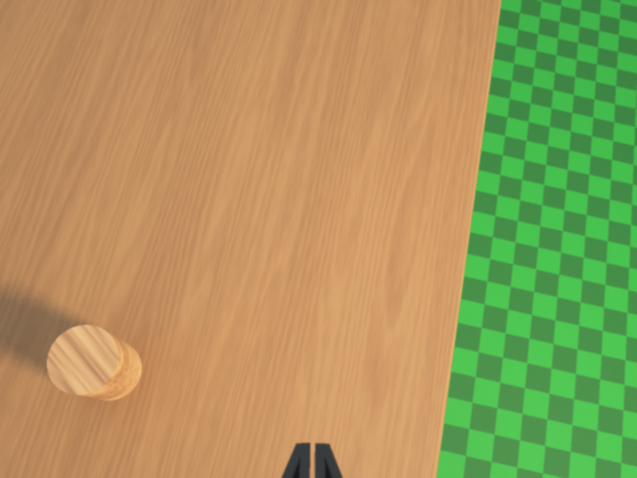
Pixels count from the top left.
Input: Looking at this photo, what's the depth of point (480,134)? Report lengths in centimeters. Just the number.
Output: 41.3
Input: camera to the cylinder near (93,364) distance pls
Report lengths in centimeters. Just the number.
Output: 29.4
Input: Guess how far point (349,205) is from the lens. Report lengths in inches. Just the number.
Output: 15.3
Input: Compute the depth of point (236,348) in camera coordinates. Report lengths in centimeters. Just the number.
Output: 35.5
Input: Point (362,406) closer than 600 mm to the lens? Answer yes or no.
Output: Yes.
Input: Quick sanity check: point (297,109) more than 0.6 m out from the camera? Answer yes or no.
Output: No.
